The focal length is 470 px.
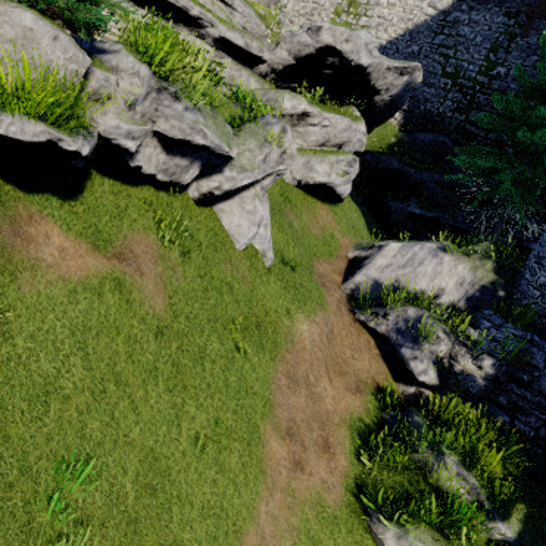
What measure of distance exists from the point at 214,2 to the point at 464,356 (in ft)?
41.1

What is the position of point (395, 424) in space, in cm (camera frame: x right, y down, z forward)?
(265, 327, 1074)

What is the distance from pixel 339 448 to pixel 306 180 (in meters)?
8.90

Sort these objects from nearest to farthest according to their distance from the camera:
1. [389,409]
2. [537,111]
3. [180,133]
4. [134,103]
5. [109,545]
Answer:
1. [109,545]
2. [134,103]
3. [180,133]
4. [389,409]
5. [537,111]

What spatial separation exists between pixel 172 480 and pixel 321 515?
3.14 meters

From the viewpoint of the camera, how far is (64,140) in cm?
551

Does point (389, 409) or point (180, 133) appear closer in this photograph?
point (180, 133)

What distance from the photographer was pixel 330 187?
1595cm

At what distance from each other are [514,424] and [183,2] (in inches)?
556

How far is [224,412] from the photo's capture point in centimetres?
792

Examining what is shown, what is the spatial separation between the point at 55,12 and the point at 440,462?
10.4m

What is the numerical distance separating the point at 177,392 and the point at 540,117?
16.1m

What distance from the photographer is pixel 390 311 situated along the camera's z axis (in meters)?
12.3

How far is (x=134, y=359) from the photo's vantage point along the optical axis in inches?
276

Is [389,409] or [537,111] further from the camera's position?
[537,111]

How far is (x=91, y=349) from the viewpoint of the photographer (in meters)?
6.49

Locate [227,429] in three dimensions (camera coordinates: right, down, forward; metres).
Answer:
(-0.76, 2.49, 7.83)

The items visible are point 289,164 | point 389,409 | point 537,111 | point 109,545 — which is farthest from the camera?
point 537,111

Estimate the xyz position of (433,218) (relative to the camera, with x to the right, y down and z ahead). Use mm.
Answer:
(6831, -2420, 20374)

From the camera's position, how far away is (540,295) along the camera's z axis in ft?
37.3

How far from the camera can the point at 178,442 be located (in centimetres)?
708

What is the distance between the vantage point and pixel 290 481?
8.44 metres
